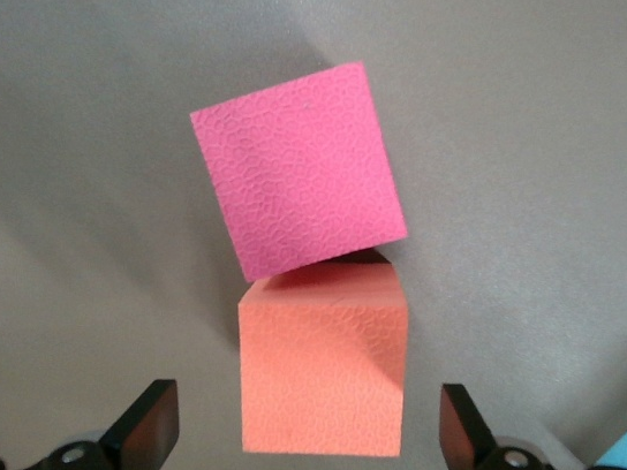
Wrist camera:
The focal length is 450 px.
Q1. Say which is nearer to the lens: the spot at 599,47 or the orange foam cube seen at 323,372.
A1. the orange foam cube seen at 323,372

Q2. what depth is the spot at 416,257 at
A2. approx. 21.2cm

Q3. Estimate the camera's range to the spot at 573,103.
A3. approx. 19.4cm

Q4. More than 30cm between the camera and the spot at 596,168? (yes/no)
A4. no

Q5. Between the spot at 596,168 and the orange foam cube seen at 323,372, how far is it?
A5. approx. 15.6cm

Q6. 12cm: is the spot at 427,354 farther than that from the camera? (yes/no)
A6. yes

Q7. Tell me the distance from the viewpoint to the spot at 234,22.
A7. approx. 19.8cm

